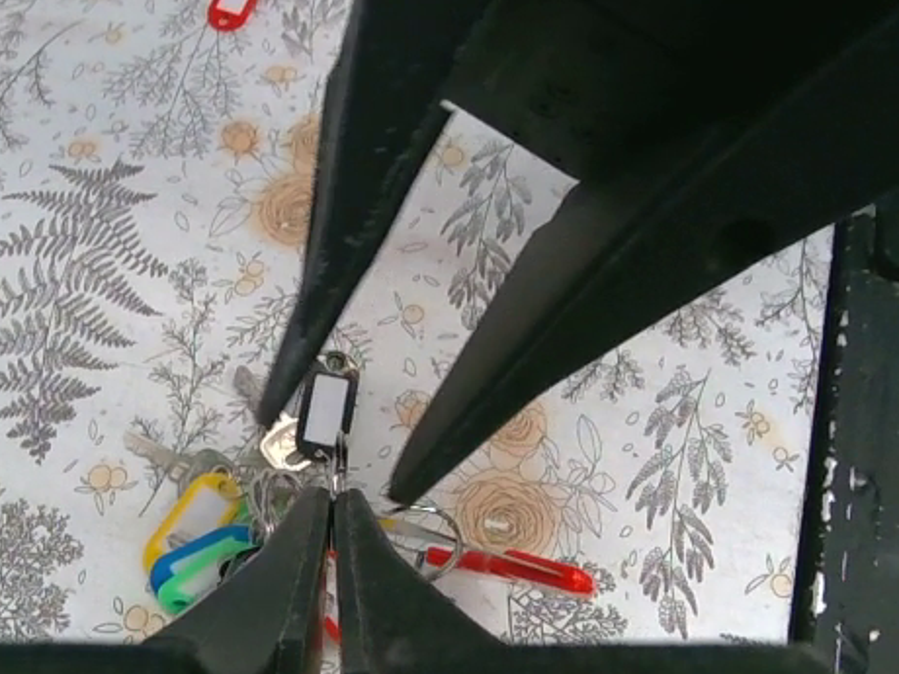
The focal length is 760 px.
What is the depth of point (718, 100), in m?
0.10
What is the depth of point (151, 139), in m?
0.38
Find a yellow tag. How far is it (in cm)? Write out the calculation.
Position in the image: (210, 503)
Edge pixels: (150, 540), (237, 485)
Size in the image = √((237 − 150)² + (540 − 485)²) = 103 px
Physical size ≈ 4.0 cm
Distance from the camera = focal length × physical size ÷ size in the image = 760 × 4.0 ÷ 103 = 29.5 cm
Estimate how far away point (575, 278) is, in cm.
11.3
